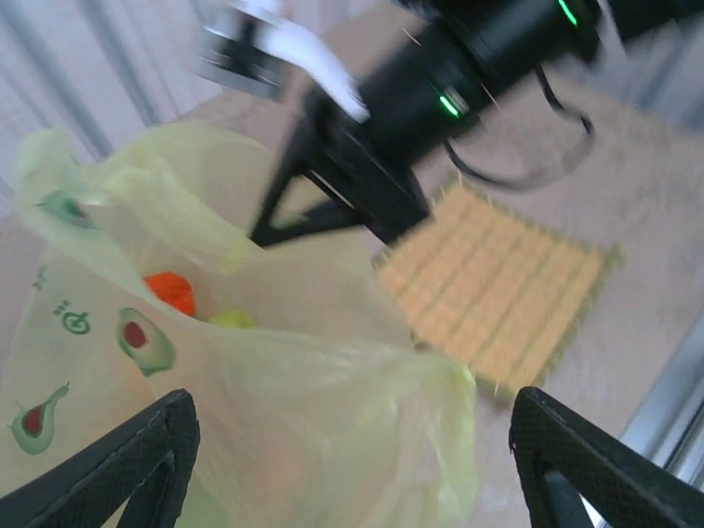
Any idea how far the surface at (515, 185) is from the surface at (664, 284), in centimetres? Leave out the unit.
19.9
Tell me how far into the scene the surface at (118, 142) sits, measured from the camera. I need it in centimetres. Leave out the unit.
62.6
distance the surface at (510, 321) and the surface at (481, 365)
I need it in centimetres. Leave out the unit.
6.1
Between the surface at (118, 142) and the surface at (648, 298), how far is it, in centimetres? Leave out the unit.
71.5
